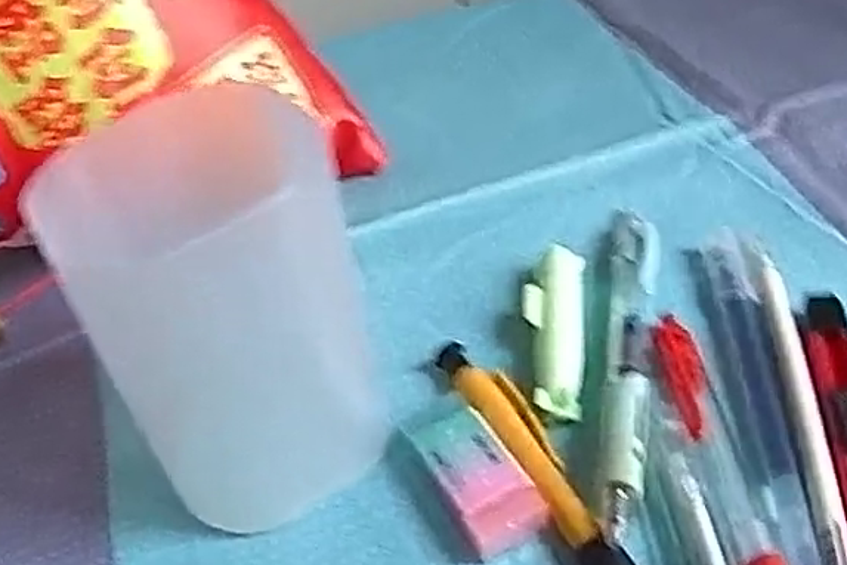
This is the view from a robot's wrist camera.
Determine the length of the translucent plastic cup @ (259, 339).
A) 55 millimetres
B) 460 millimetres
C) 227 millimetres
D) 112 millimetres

D) 112 millimetres

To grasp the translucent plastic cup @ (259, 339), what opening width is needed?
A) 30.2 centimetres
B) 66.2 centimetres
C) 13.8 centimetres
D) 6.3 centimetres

D) 6.3 centimetres

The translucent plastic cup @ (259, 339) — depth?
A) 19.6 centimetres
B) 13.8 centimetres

A) 19.6 centimetres

